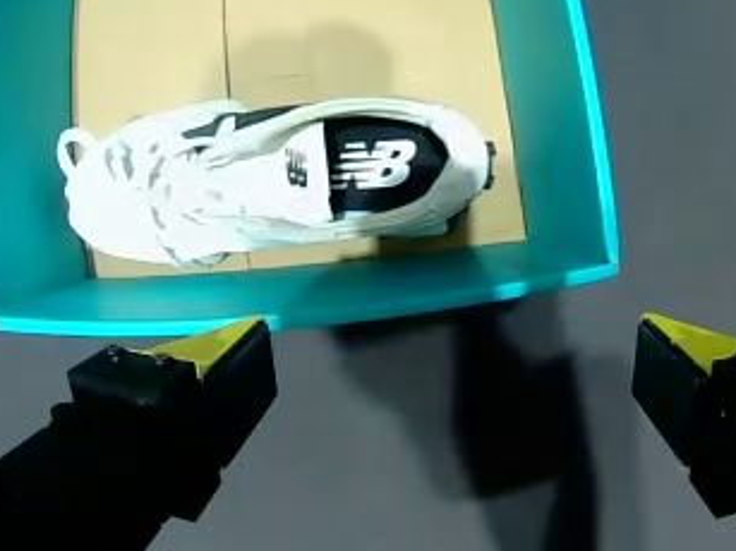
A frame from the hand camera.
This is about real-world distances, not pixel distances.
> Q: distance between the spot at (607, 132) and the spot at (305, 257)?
0.258m.
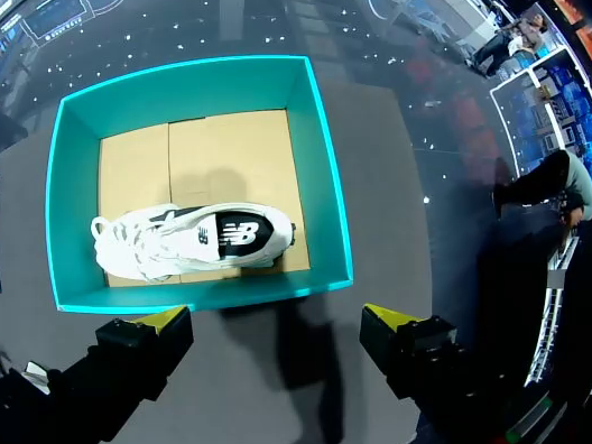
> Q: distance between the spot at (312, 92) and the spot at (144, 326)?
0.300m.
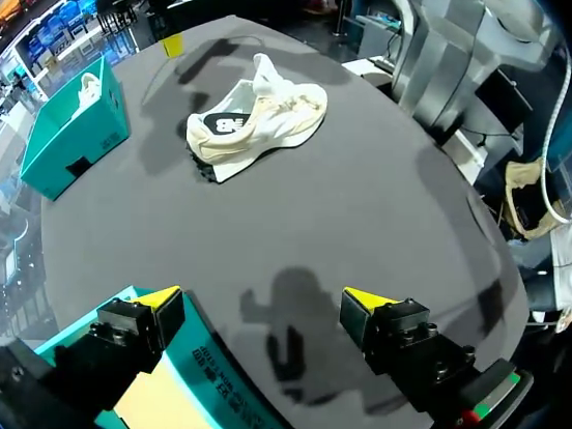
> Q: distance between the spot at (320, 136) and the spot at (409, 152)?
0.201m.
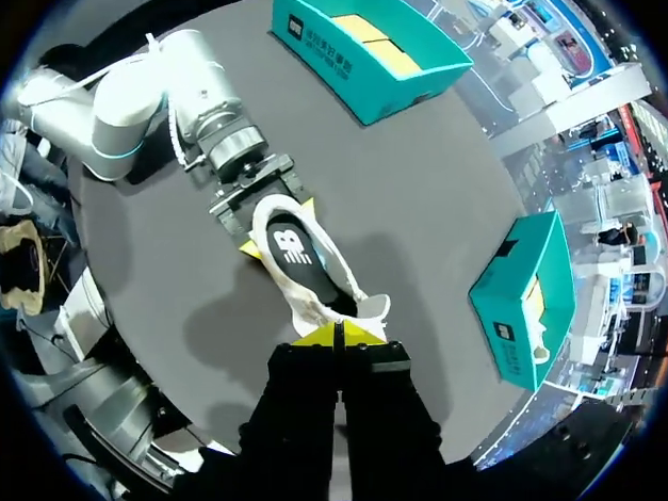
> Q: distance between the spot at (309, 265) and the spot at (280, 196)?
0.111m.
